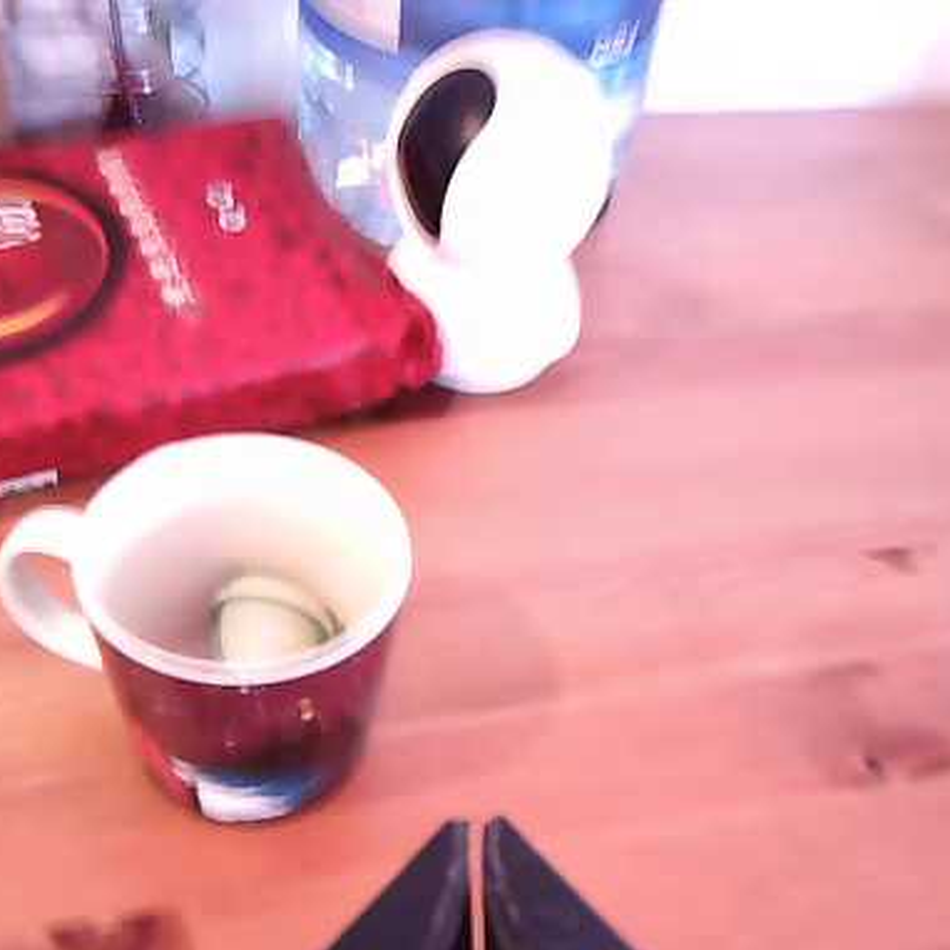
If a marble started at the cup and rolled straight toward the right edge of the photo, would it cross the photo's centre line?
yes
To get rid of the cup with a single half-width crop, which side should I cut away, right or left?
left
